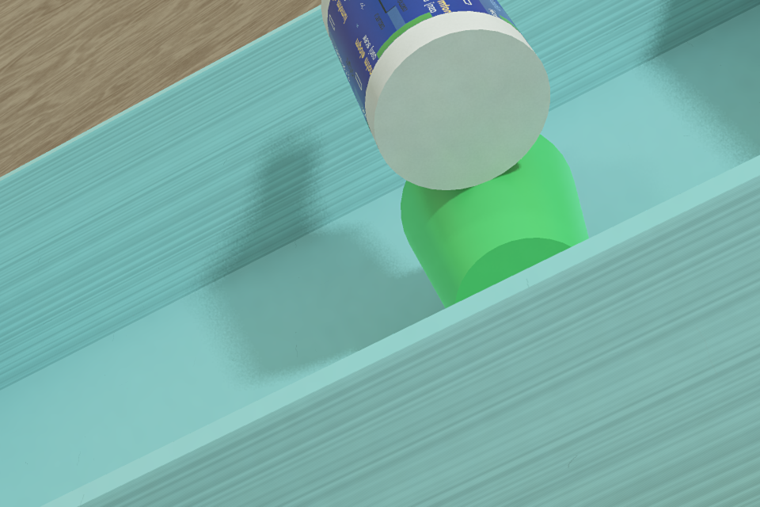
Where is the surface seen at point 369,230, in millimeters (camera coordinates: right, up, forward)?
(-6, 13, 658)

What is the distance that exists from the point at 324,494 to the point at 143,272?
42.2cm

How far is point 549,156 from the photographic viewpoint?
484 mm

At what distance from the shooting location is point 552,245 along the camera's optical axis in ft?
1.368

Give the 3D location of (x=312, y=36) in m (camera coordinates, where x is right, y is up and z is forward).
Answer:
(-0.038, 0.122, 0.647)

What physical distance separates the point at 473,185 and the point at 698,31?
273mm

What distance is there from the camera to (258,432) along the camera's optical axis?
0.293m

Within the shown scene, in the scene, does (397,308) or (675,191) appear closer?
(675,191)

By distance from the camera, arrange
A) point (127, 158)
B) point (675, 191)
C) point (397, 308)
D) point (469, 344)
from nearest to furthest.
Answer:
1. point (469, 344)
2. point (675, 191)
3. point (397, 308)
4. point (127, 158)

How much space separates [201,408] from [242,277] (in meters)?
0.131

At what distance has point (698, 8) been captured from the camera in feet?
2.150

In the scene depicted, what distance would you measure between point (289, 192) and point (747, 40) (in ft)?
0.896

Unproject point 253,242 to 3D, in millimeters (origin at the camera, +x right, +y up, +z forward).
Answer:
(-77, 6, 698)

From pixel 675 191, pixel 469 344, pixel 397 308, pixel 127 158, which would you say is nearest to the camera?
pixel 469 344

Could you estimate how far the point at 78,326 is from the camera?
2.341ft

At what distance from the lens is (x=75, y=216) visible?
68.2cm

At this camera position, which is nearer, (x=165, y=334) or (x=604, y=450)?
(x=604, y=450)

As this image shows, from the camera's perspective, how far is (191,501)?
300 millimetres

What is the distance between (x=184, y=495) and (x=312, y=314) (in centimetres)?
30.6

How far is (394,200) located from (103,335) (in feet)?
0.667

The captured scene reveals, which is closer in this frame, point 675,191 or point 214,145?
point 675,191

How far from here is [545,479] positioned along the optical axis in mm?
305

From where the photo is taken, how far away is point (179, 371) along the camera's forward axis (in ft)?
2.046
